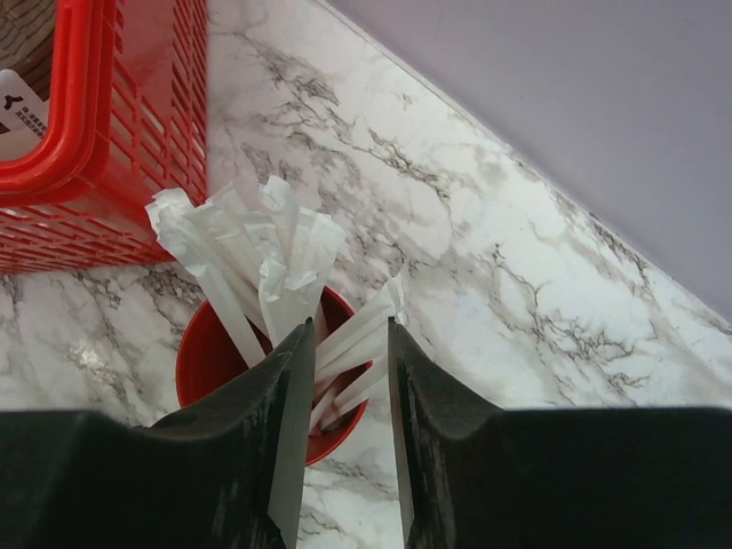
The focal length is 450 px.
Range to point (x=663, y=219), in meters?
About 0.365 m
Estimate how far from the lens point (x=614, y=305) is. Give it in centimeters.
About 39.7 cm
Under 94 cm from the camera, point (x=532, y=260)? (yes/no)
Yes
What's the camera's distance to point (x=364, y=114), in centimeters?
About 43.9 cm
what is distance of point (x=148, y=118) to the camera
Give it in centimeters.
About 26.6 cm
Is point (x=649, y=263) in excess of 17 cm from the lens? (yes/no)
Yes
